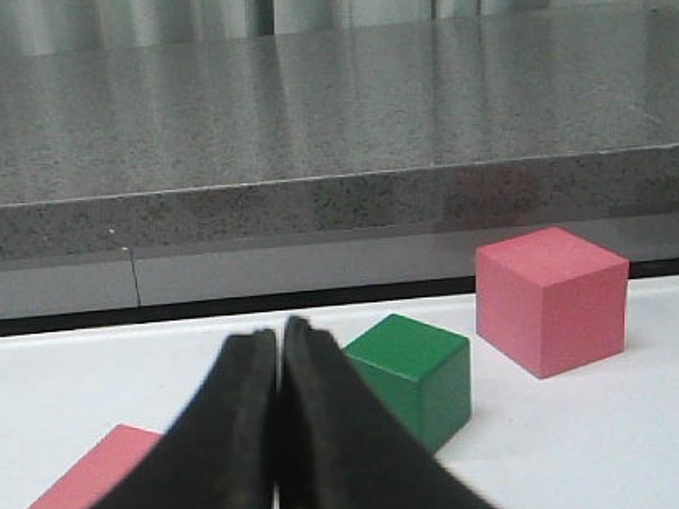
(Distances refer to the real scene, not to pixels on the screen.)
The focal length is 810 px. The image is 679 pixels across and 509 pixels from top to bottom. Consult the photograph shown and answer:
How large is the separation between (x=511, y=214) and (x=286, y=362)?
46.3 centimetres

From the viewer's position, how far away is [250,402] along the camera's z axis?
0.298 feet

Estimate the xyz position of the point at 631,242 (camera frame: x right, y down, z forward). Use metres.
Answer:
(0.196, -0.009, 0.569)

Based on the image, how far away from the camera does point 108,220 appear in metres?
0.52

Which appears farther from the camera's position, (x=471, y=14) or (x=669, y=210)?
(x=471, y=14)

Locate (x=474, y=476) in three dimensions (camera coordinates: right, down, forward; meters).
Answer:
(0.064, 0.106, 0.408)

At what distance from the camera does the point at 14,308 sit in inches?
21.85

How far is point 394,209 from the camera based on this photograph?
540mm

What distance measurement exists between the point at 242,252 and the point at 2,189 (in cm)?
17.0

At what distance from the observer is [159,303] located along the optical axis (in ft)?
1.85

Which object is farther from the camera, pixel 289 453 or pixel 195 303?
pixel 195 303

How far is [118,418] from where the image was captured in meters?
0.46

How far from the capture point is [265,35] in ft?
3.54

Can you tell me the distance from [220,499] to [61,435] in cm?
41.3

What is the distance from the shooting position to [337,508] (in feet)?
0.23

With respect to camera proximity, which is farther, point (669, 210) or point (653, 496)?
point (669, 210)

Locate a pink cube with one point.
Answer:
(85,504)

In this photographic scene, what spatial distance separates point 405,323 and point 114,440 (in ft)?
0.56

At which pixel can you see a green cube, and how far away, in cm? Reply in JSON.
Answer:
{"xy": [412, 377], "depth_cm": 39.7}
